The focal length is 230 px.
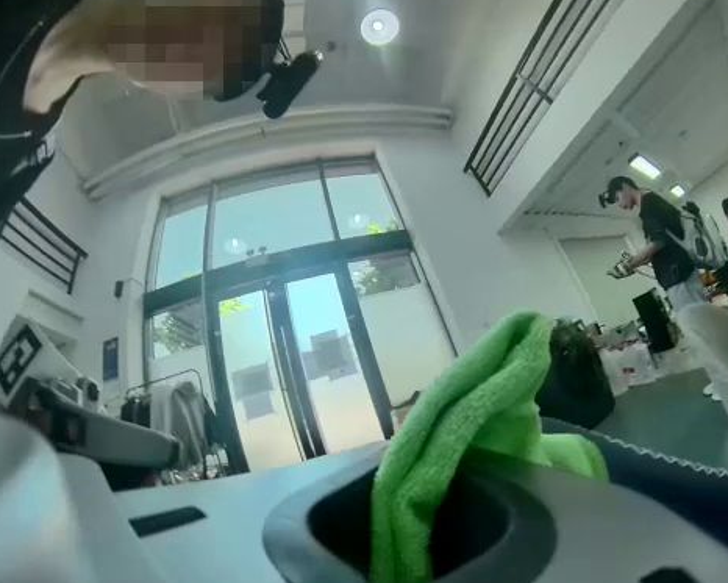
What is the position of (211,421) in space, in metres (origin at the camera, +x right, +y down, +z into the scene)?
(-1.378, 1.056, 1.758)

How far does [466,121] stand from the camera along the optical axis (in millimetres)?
3134

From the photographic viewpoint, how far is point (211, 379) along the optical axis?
2175 mm

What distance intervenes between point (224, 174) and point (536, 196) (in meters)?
4.277

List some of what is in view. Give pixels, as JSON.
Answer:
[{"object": "cloth", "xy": [453, 427]}]

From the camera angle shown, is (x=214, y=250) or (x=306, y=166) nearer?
(x=214, y=250)

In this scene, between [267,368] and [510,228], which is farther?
[510,228]

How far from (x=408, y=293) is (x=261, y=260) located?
68.47 inches

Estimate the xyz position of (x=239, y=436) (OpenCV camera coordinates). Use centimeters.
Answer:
(-128.7, 136.0, 199.7)

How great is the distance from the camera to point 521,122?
211.2cm

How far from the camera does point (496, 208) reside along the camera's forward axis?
271.5 centimetres

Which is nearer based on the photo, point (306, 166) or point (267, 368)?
point (267, 368)

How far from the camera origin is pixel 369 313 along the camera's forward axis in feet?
8.405

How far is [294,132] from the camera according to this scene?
333.7 cm

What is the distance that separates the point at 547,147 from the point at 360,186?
2.477 m

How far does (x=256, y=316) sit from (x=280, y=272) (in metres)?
0.557

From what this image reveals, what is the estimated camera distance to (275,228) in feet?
10.073

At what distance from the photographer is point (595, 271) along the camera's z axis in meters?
2.668
